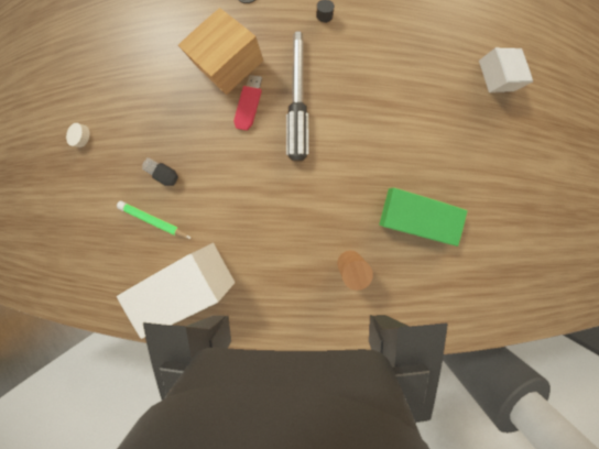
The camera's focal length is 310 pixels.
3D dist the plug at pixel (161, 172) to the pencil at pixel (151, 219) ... 46mm
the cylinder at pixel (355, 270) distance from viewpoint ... 226mm
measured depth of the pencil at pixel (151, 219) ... 266mm
